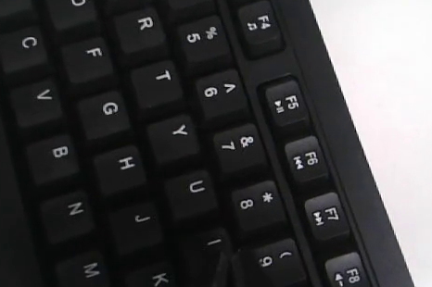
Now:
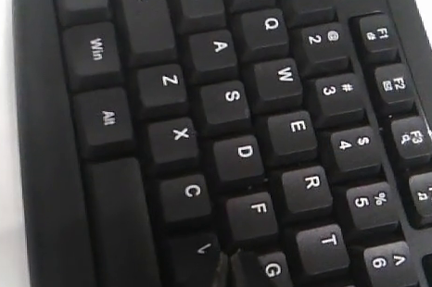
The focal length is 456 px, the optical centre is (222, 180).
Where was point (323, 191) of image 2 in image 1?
[156, 31]
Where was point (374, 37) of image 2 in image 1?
out of view
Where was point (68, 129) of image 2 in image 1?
out of view
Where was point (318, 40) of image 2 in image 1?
out of view
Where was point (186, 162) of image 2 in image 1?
[23, 17]
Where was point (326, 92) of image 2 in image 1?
out of view
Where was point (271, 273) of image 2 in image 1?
[108, 110]
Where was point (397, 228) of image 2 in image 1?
[232, 61]
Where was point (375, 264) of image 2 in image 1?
[207, 93]
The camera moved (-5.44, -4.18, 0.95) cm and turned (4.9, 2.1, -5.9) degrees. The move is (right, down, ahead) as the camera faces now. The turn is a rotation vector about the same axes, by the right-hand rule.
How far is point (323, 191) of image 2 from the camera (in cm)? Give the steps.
Same point in image 1: (156, 31)
Lens distortion: small
Corrected for the turn = (156, 31) rotated by (-4.9, -2.1, 5.9) degrees = (154, 66)
Shift in x = 154 - 323 = -169 px
Pixels from centre = 154 - 222 = -68 px
Depth = (focal length * move right - pixels from centre * move ahead) / shift = (456 * (-5.44) - (-68) * 0.95) / (-169) = (-2480.64 - (-64.6)) / (-169) = -2416.04 / (-169) = 14.3 cm
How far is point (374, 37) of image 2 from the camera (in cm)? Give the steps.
Same point in image 1: out of view, so can't triangulate
Estimated depth ~ 15.8 cm
